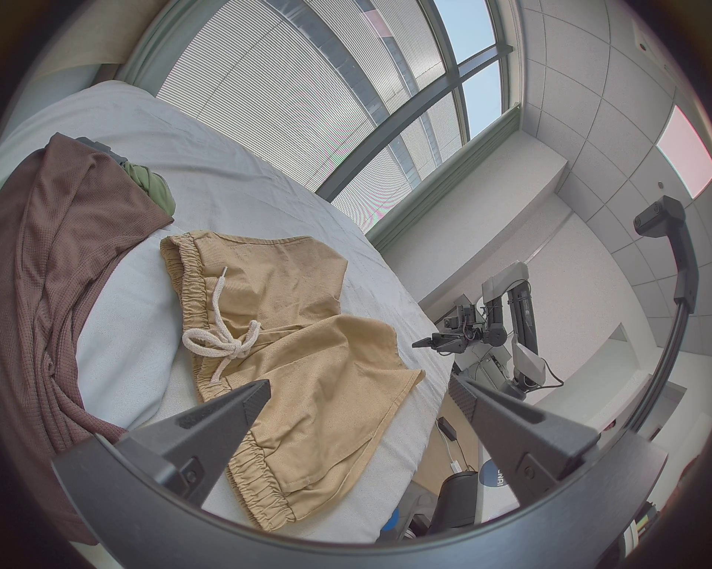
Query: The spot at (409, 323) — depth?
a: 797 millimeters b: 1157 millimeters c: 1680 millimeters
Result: a
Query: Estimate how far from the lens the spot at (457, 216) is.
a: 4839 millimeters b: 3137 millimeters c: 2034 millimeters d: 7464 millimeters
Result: c
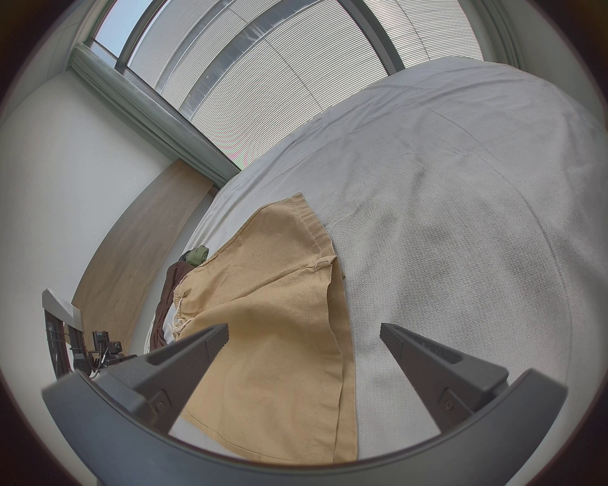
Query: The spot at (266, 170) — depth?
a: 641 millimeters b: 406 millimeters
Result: a
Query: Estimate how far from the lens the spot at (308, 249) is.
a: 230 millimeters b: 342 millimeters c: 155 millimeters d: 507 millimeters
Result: a
